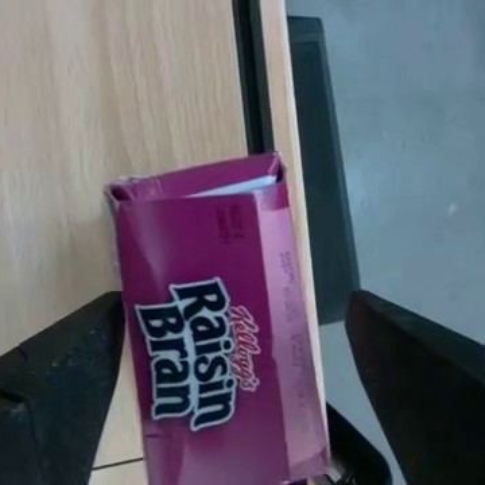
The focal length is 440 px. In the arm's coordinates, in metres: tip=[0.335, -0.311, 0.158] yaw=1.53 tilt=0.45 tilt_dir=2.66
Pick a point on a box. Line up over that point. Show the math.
Box: at (214, 336)
Where the gripper would land: (246, 315)
Error right in the image ≈ -0.013 m
Error up in the image ≈ -0.002 m
Image right, in the arm's axes = (cos(yaw), sin(yaw)) = (cos(1.53), sin(1.53)) = (0.041, 0.999)
Image up, in the arm's axes = (-sin(yaw), cos(yaw)) = (-0.999, 0.041)
Move = error right × image right + error up × image up = -0.013 × (0.041, 0.999) + (-0.002) × (-0.999, 0.041) = (0.001, -0.013) m
New position = tip + move = (0.335, -0.311) + (0.001, -0.013) = (0.336, -0.324) m
Distance to move = √(0.001² + (-0.013)²) = 0.013 m
Lined up to begin with (within 0.02 m)? 0.013 < 0.02, so yes
